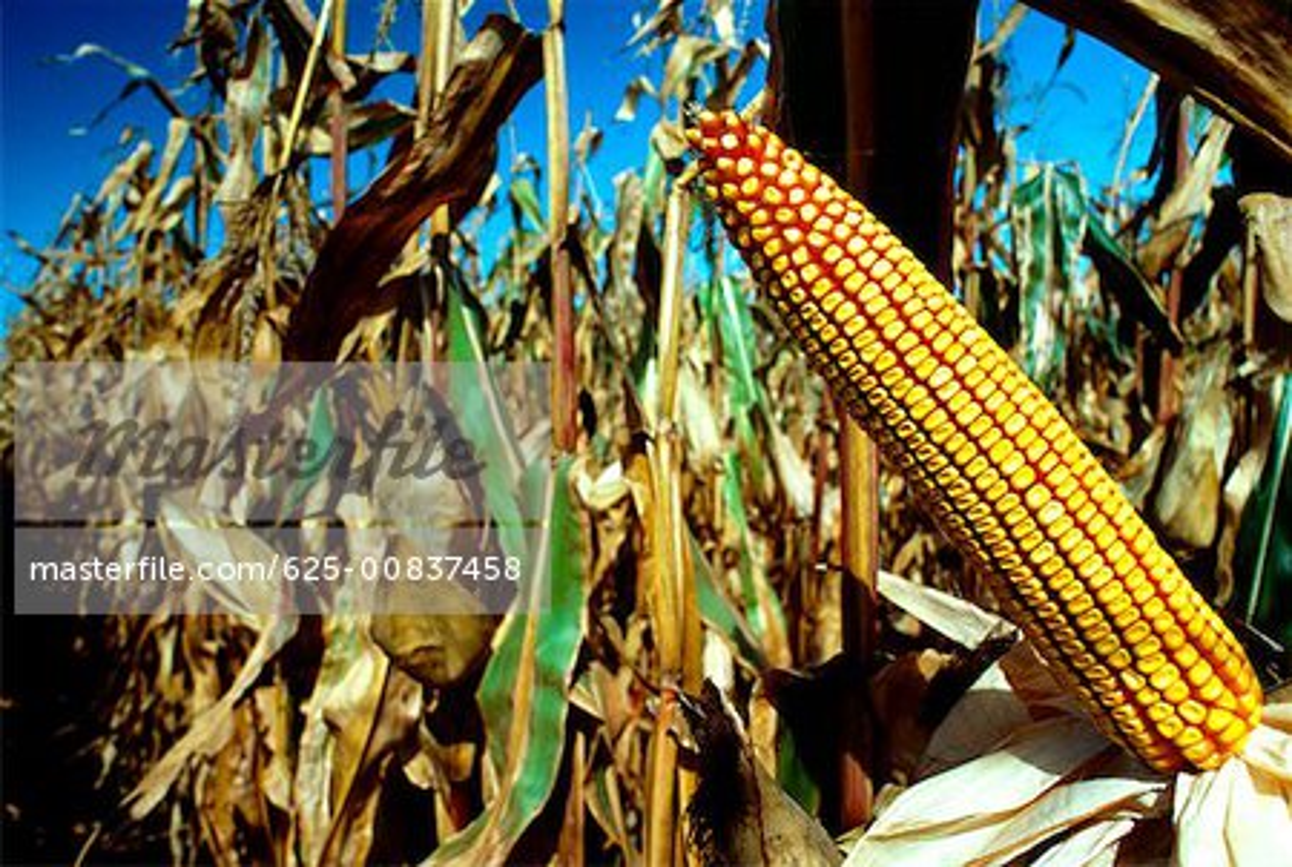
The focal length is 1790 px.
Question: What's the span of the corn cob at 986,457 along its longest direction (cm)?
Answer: 19.0 cm

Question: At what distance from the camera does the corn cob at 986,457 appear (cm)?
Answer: 40.7 cm

